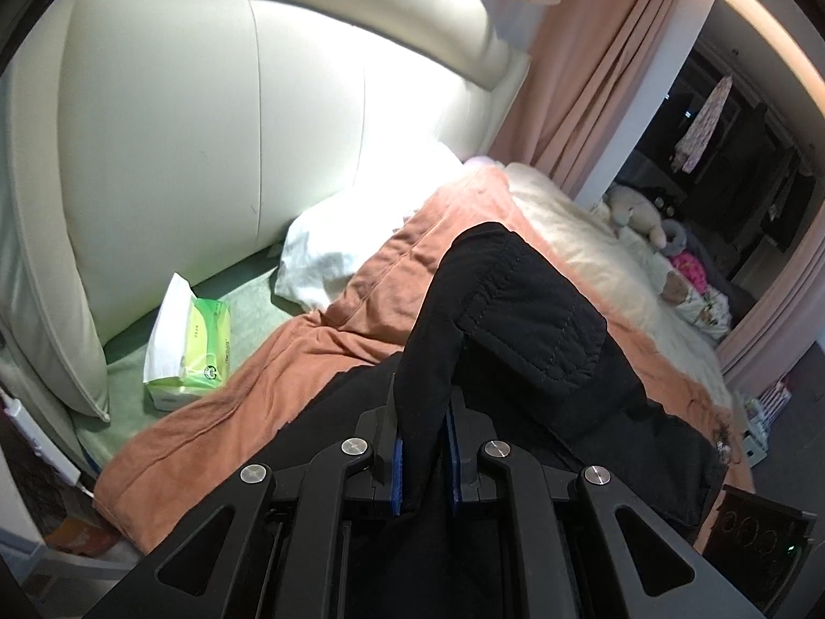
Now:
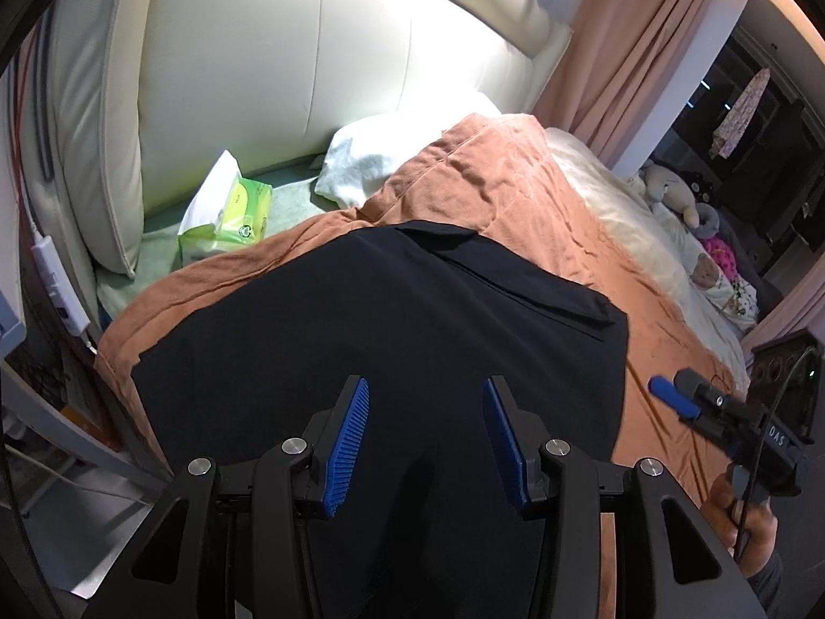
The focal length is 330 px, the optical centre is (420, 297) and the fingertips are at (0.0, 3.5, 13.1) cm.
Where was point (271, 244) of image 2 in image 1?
[239, 381]
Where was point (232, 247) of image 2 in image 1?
[200, 391]
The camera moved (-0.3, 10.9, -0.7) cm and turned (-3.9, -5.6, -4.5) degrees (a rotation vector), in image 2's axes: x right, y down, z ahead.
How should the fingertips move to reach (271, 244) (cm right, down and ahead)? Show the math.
Same point in image 1: (239, 381)
Lens distortion: too large to triangulate
Depth ~ 32.6 cm
Right of the camera ~ -16.0 cm
Down from the camera ~ -5.8 cm
From the fingertips = (right, down, depth) - fingertips = (-16.0, -5.8, 32.6) - (0.0, 3.5, 13.1) = (-16.0, -9.3, 19.5) cm
Between the fingers? no
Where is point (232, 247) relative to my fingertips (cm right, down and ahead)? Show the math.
Same point in image 1: (200, 391)
Lens distortion: too large to triangulate
Depth ~ 29.2 cm
Right of the camera ~ -19.1 cm
Down from the camera ~ -5.2 cm
From the fingertips = (right, down, depth) - fingertips = (-19.1, -5.2, 29.2) - (0.0, 3.5, 13.1) = (-19.1, -8.7, 16.1) cm
Between the fingers? no
